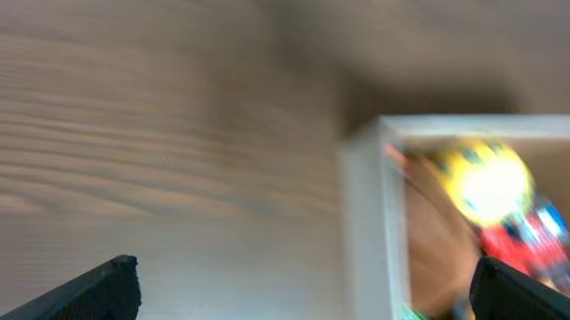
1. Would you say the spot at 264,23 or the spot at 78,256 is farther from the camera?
the spot at 264,23
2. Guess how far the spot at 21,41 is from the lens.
295 millimeters
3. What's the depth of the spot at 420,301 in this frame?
248 millimeters
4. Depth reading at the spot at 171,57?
313 millimeters
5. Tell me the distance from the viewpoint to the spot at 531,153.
297 millimeters
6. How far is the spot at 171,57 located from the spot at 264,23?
92 millimeters
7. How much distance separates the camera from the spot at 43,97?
291 millimeters
